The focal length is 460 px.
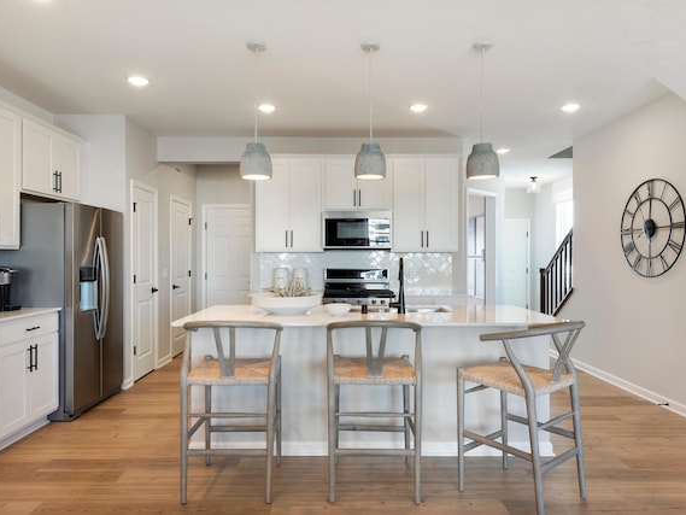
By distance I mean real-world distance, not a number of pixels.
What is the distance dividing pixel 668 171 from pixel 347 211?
2854 mm

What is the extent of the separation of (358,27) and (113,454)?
3039 millimetres

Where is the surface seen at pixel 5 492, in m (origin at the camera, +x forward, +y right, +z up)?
(2.47, -1.80, -1.26)

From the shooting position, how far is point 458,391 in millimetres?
2475

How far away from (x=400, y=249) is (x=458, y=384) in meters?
2.57

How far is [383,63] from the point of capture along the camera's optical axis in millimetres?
3224

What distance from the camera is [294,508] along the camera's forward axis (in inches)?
90.9

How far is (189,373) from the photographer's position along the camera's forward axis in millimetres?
2419

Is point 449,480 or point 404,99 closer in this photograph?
point 449,480

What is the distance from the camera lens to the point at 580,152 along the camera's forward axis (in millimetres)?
5163

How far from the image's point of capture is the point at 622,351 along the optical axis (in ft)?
14.4

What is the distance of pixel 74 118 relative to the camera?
14.5ft

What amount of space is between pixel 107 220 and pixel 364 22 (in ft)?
9.12

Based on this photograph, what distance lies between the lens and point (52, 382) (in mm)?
3441

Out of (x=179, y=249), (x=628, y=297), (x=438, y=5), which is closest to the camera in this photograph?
(x=438, y=5)

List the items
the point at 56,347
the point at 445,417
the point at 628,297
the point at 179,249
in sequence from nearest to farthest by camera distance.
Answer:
the point at 445,417 < the point at 56,347 < the point at 628,297 < the point at 179,249

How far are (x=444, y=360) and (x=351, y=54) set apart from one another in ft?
6.83

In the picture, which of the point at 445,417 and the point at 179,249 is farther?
the point at 179,249

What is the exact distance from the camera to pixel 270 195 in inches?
194

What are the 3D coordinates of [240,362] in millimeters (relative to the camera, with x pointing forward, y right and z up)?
(2671, -591, -605)

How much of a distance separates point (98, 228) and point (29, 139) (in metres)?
0.82

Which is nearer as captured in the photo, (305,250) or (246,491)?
(246,491)

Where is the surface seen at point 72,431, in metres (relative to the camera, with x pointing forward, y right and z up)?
(3.35, -1.96, -1.26)
